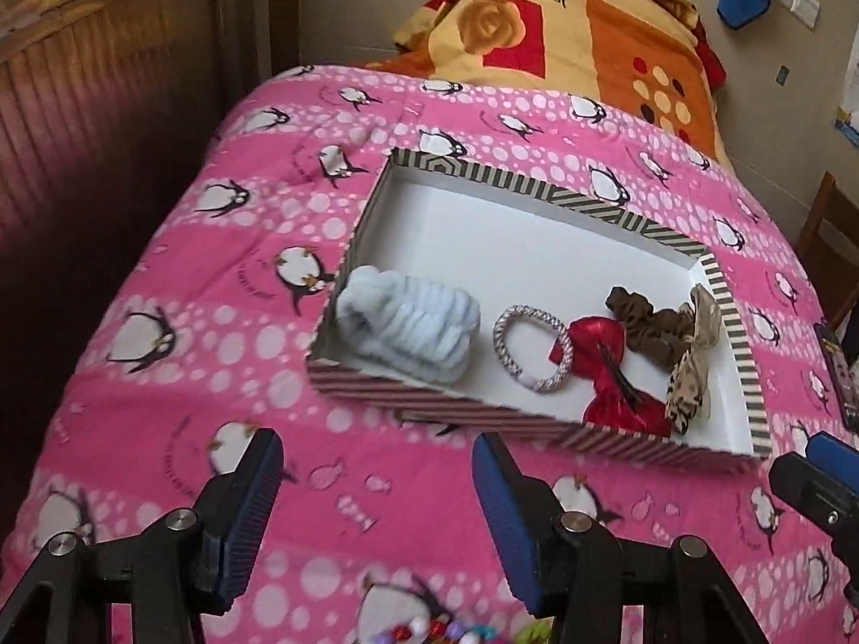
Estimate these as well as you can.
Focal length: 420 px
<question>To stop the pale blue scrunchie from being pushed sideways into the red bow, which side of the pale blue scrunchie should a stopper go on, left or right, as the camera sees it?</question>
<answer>right</answer>
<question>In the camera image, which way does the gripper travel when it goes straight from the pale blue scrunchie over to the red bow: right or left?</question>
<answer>right</answer>
